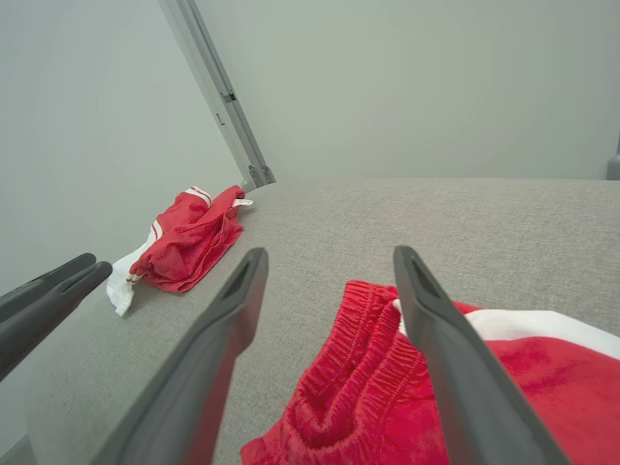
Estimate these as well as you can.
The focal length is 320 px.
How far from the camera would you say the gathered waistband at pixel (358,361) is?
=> 170 mm, roughly.
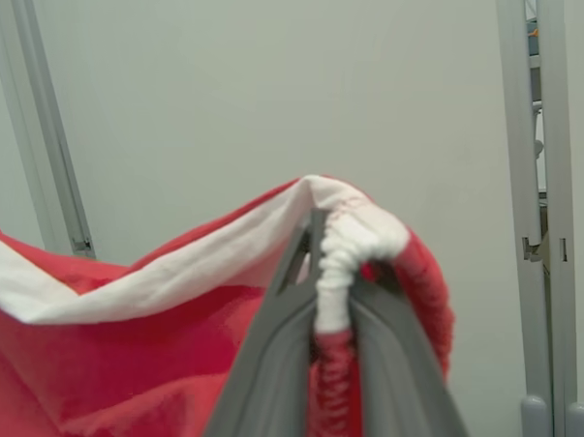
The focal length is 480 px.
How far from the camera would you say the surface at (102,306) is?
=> 157 mm, roughly.
